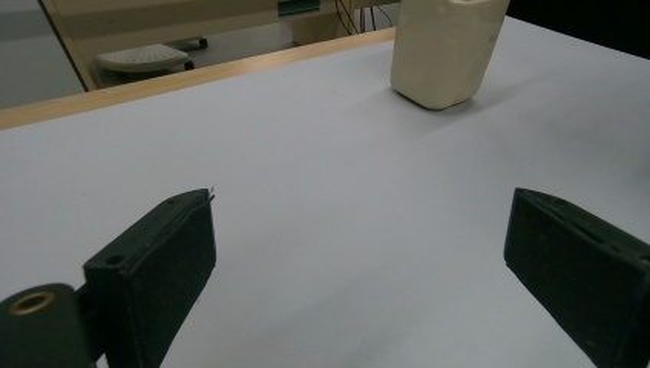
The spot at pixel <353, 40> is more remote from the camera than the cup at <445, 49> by 25.7 cm.
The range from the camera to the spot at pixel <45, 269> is 20.7 cm.
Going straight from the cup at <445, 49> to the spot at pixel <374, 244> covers 19.8 cm.
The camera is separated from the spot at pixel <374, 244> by 22.6 cm.
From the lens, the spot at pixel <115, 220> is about 23.8 cm away.
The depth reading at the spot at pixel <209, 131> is 32.3 cm.
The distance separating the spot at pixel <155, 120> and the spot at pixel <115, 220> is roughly 13.5 cm.
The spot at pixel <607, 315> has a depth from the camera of 6.6 cm.
